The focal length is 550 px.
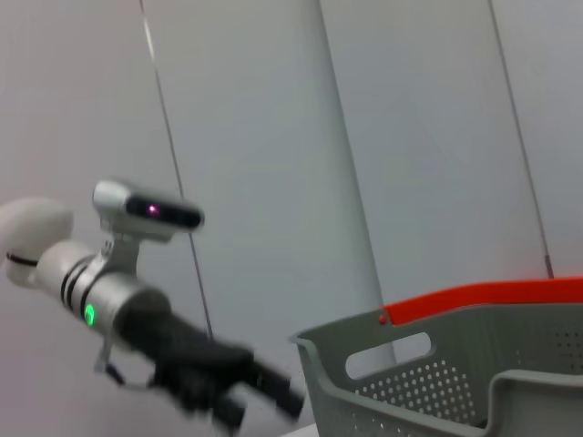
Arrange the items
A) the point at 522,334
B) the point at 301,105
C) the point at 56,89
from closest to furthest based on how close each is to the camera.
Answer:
the point at 522,334 < the point at 56,89 < the point at 301,105

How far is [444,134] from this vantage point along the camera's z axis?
68.0 cm

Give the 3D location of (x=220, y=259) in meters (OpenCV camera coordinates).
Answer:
(-0.121, 0.061, 0.872)

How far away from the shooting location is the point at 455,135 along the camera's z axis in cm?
66.1

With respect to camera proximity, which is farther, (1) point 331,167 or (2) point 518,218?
(1) point 331,167

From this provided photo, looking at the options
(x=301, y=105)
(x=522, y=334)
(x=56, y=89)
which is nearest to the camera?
(x=522, y=334)

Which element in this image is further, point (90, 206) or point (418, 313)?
point (90, 206)

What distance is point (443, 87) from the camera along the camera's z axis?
669 millimetres

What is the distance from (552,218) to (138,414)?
2.022ft

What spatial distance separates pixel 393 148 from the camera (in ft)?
2.56

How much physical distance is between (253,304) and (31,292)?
0.32m

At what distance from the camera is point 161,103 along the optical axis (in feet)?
2.83

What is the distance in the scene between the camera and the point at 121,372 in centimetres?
80.4

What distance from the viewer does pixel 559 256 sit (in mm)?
549

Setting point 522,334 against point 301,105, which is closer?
point 522,334

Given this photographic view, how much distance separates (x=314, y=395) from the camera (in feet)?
1.56

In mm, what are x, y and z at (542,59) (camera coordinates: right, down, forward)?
(235, -155, 535)

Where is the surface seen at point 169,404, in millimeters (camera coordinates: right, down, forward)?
(-189, 274, 825)

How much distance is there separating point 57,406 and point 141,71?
50.2cm

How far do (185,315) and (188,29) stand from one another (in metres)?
0.45

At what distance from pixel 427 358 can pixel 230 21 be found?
2.033 feet

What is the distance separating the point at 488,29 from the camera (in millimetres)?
590

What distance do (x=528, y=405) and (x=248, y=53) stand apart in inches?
30.20
